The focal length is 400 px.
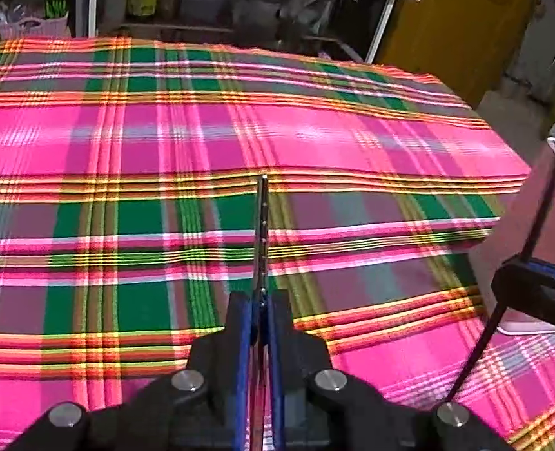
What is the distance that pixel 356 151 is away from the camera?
40.9 cm

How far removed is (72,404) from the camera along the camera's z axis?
2.64 inches

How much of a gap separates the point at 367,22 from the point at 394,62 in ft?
0.75

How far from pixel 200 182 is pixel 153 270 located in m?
0.09

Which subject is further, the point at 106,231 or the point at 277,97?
the point at 277,97

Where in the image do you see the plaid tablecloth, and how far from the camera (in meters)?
(133, 208), 0.289 meters

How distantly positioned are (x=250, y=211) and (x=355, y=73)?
0.37 m

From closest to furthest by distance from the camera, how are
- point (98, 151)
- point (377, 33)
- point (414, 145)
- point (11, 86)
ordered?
point (98, 151), point (11, 86), point (414, 145), point (377, 33)

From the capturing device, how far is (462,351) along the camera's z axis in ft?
0.90

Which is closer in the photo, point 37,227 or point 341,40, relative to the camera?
point 37,227

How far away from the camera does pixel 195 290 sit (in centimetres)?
25.9

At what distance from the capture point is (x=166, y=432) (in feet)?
0.22

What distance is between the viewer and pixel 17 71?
0.38 meters

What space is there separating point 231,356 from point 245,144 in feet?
0.97

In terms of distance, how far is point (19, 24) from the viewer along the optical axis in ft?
2.76

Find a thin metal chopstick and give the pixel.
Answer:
(262, 234)

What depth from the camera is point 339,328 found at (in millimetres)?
266

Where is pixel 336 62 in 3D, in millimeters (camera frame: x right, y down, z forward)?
(95, -256, 585)

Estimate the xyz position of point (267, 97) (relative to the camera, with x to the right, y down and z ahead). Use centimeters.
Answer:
(-1.1, -14.8, 44.6)
